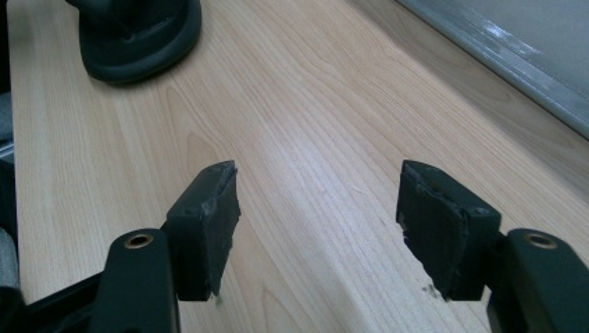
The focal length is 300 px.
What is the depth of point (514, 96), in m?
0.229
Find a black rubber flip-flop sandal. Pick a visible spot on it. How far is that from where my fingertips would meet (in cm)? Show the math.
Where the fingertips would meet: pixel (317, 183), depth ≈ 11.2 cm
Black rubber flip-flop sandal: pixel (138, 32), depth ≈ 26.4 cm
Ahead = object depth - fingertip depth = 26.4 - 11.2 = 15.2 cm
Right of the fingertips ≈ -14.6 cm
Down from the fingertips ≈ -12.4 cm
Total distance = √(ahead² + right² + down²) = √(15.2² + (-14.6)² + (-12.4)²) = 24.5 cm
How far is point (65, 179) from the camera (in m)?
0.217
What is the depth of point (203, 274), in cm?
7.0
